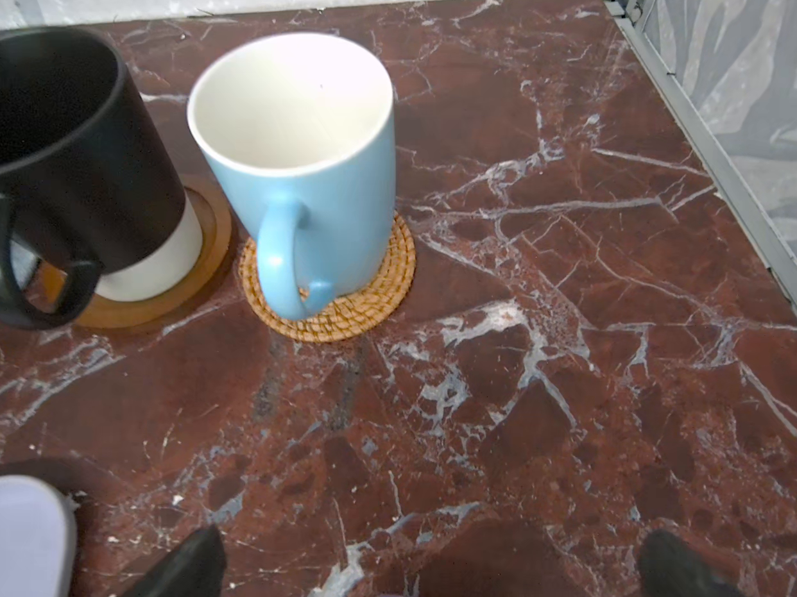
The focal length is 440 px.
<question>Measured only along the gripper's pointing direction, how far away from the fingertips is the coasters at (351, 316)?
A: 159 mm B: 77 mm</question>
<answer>A</answer>
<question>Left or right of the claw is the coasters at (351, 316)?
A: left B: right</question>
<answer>A</answer>
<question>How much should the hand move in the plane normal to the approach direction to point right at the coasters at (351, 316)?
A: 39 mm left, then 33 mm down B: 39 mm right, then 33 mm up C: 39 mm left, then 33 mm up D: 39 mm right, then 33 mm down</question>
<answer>A</answer>
